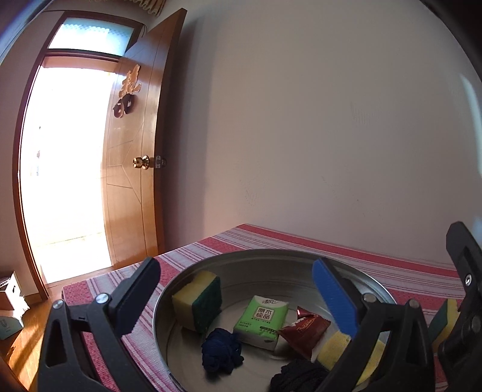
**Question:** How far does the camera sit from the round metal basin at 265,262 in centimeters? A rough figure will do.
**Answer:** 28

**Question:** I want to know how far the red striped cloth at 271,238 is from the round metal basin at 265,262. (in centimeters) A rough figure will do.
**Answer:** 25

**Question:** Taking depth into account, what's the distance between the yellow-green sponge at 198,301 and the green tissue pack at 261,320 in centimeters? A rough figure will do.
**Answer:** 7

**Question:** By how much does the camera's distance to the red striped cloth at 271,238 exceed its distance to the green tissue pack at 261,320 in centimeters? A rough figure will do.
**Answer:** 35

